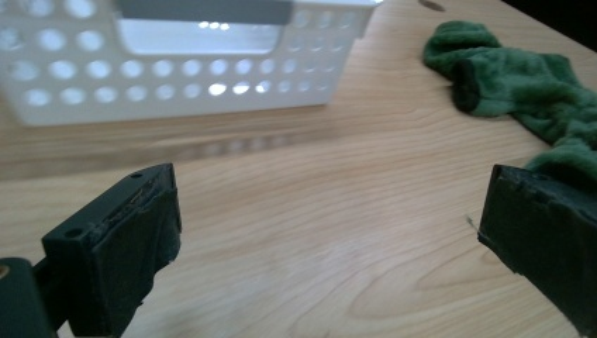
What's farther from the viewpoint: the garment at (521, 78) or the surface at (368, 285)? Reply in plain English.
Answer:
It would be the garment at (521, 78).
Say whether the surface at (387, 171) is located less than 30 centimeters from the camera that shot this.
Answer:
yes
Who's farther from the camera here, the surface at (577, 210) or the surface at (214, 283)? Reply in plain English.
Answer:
My answer is the surface at (214, 283).
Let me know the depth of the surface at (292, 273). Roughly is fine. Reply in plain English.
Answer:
I'd estimate 14 centimeters.
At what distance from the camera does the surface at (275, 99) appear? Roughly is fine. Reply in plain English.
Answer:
21 centimeters, roughly.
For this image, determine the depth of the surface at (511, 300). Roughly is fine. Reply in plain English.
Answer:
Depth: 16 centimeters.
